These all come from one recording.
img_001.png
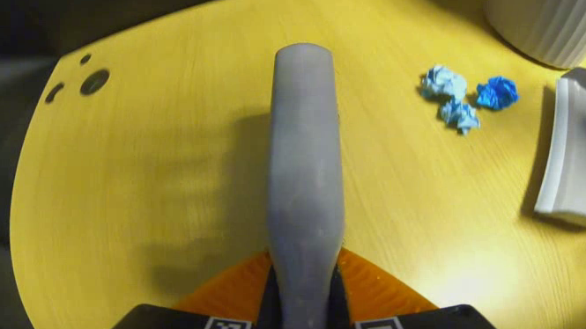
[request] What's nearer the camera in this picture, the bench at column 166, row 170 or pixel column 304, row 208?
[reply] pixel column 304, row 208
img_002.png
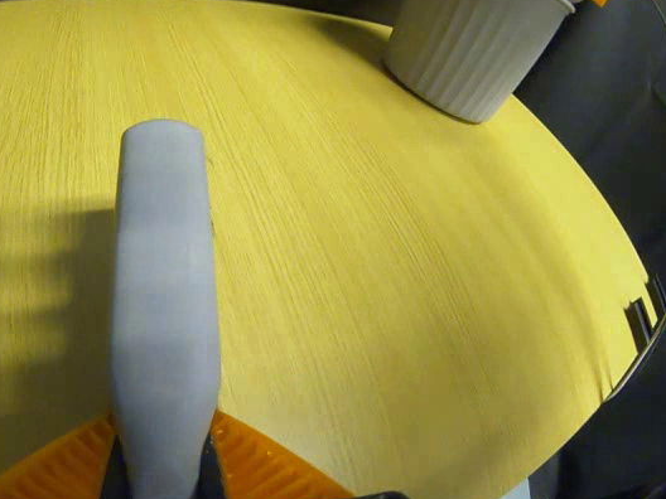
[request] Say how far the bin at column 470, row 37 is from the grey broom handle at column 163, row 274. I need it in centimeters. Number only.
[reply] 49.0
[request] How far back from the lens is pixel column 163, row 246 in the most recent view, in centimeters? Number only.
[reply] 11.8
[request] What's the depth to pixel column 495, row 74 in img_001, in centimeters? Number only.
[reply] 25.5
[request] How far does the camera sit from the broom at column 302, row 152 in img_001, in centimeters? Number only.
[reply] 12.4
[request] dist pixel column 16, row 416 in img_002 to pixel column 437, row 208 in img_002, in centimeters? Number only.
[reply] 36.4
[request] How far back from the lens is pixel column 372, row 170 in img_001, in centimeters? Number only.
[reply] 22.7
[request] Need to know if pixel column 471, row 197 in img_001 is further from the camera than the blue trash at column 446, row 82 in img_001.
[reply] no
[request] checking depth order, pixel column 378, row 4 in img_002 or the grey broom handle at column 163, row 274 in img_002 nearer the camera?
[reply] grey broom handle at column 163, row 274 in img_002
